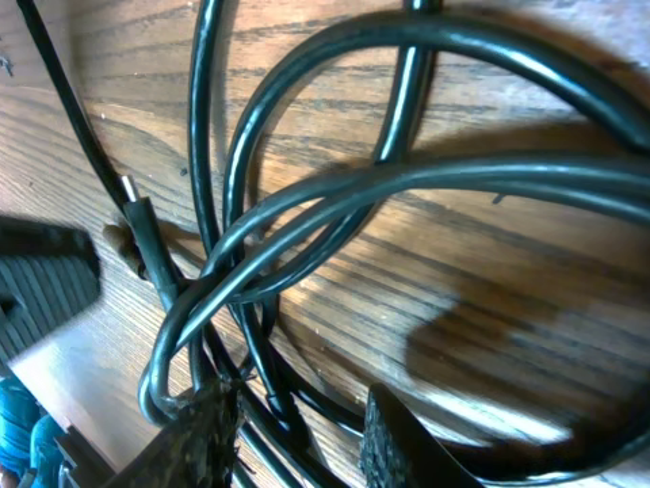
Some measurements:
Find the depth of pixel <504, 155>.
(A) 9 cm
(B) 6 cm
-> (B)
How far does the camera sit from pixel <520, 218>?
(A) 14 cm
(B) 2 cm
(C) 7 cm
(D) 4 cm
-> (C)
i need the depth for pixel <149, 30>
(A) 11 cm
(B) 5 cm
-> (A)
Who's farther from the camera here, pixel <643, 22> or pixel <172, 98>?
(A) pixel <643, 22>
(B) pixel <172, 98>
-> (B)
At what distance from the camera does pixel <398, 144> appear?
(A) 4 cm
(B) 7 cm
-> (B)
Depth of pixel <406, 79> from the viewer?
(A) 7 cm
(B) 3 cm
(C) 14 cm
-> (A)
